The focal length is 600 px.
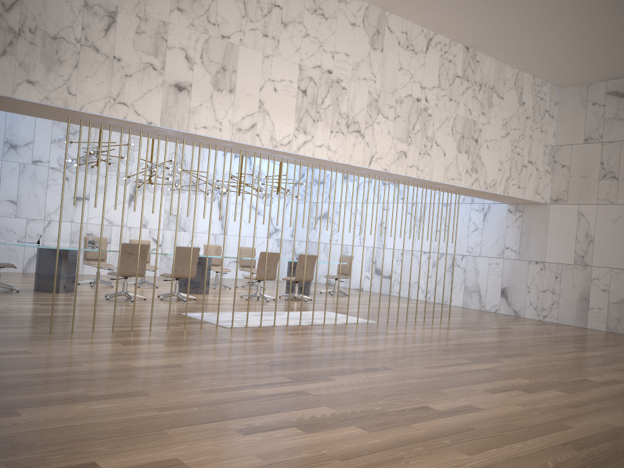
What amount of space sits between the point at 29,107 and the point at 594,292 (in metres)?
10.6

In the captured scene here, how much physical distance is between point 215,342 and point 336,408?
2698mm

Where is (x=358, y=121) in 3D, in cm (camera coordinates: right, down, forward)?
(71, -172, 920)

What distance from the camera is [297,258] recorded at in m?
14.3

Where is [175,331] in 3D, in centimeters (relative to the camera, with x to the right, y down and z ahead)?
(-174, 124, 760)

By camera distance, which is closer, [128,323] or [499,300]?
[128,323]

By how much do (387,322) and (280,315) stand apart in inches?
73.0

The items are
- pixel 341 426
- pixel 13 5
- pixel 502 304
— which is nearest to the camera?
pixel 341 426

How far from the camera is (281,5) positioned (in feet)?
26.8

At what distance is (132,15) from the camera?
270 inches

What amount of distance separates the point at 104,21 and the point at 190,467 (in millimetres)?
5242

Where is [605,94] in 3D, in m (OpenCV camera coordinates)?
(5.90, -2.80, 12.15)

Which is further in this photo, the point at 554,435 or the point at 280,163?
the point at 280,163

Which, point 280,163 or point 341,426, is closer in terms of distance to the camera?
point 341,426

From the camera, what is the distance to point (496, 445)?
4127 mm

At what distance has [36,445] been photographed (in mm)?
3396

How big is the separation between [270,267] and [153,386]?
23.9 ft

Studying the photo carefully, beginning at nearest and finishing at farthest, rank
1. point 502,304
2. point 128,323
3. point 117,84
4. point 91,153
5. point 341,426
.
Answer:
point 341,426
point 117,84
point 128,323
point 91,153
point 502,304

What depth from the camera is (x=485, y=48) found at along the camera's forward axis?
1082 centimetres

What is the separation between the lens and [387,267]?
53.6 ft

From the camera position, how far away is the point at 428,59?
33.4 feet

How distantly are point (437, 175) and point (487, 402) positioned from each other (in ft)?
18.9

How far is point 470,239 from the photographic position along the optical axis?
14.4m
